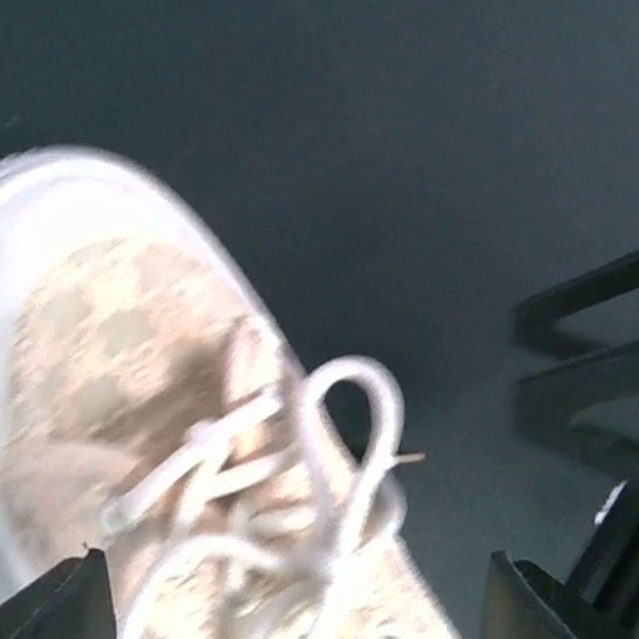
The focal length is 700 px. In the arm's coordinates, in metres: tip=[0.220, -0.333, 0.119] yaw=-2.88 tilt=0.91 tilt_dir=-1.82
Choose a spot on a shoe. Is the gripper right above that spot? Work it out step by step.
Shoe: at (92, 387)
Going straight down, the gripper lands at: (139, 588)
Error right in the image: about -0.010 m
Error up in the image: about 0.046 m
Image right, in the arm's axes = (cos(yaw), sin(yaw)) = (cos(-2.88), sin(-2.88)) = (-0.966, -0.259)
Image up, in the arm's axes = (-sin(yaw), cos(yaw)) = (0.259, -0.966)
Move = error right * image right + error up * image up = -0.010 * (-0.966, -0.259) + 0.046 * (0.259, -0.966) = (0.022, -0.042) m
Goal = tip + move = (0.220, -0.333) + (0.022, -0.042) = (0.242, -0.375) m
Length of the move = sqrt(0.022^2 + (-0.042)^2) = 0.047 m
Lined up (within 0.02 m)? 0.047 >= 0.02, so no
